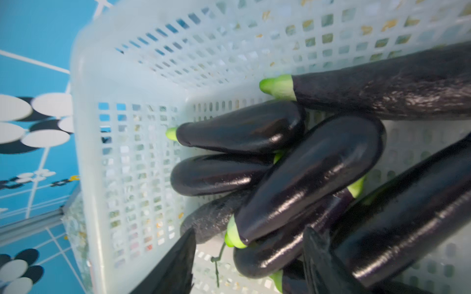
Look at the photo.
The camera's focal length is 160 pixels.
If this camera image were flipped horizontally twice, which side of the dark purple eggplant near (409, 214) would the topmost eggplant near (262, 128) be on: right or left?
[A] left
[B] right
[A] left
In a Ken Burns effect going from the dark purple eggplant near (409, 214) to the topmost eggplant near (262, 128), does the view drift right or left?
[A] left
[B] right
[A] left
